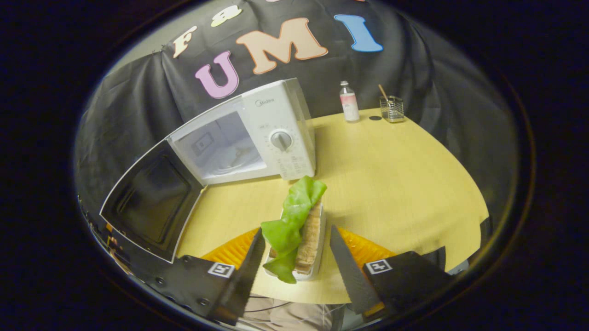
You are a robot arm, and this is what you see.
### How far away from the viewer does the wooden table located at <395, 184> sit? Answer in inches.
about 9.7 inches

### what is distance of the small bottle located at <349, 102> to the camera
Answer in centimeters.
about 46.9 centimeters

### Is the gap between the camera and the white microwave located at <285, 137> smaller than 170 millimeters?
no

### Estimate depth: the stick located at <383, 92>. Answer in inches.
about 17.0 inches

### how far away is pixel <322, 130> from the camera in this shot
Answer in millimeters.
about 548 millimeters

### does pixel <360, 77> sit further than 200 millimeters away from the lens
yes

